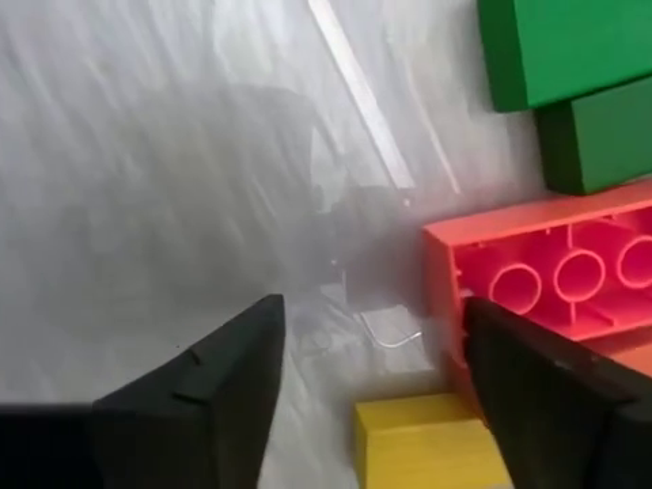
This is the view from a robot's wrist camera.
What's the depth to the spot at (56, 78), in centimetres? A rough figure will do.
10 centimetres.
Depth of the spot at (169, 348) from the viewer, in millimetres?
118 millimetres.
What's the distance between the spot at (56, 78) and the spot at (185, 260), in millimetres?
51 millimetres.
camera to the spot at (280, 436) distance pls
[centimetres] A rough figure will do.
13 centimetres.
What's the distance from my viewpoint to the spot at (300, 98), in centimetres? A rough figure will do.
11 centimetres.
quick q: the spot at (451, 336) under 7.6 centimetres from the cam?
No.
